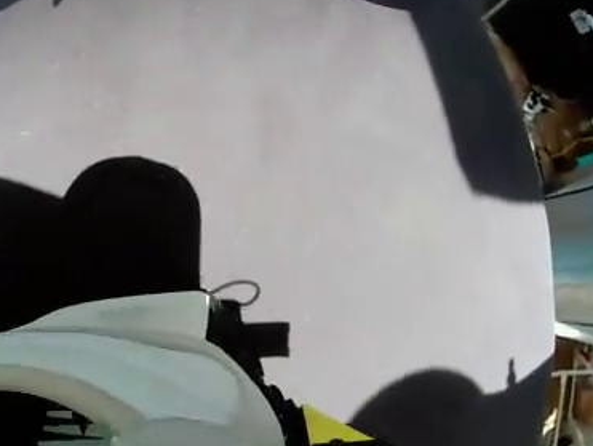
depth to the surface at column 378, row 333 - 165 mm
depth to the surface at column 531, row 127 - 1329 mm
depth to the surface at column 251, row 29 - 181 mm
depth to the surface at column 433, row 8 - 226 mm
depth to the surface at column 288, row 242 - 162 mm
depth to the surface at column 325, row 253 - 166 mm
